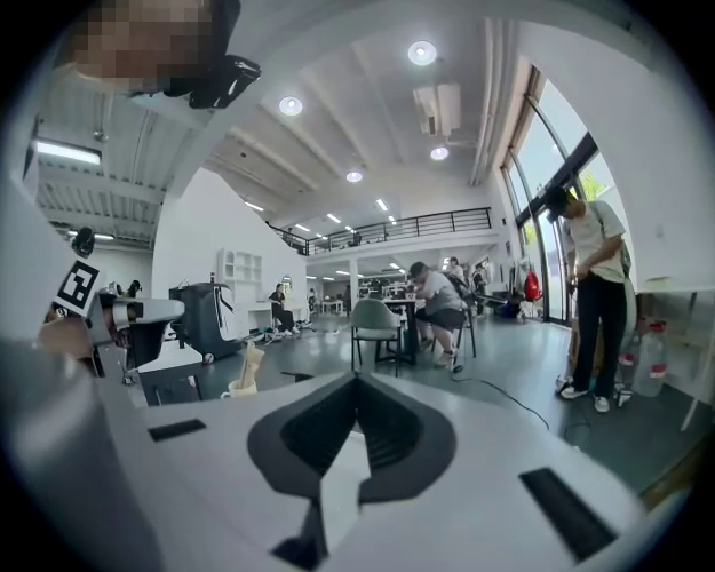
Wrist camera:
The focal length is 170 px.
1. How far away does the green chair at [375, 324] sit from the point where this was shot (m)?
Roughly 1.468 m.
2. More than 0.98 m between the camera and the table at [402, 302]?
yes
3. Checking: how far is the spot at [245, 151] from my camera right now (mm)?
4748 mm or so.
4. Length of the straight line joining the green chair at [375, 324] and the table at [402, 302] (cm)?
Approximately 47.3 cm.
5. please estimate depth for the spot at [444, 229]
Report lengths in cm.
The camera is 562.9 cm from the spot at [444, 229].
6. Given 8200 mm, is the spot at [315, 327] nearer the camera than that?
yes
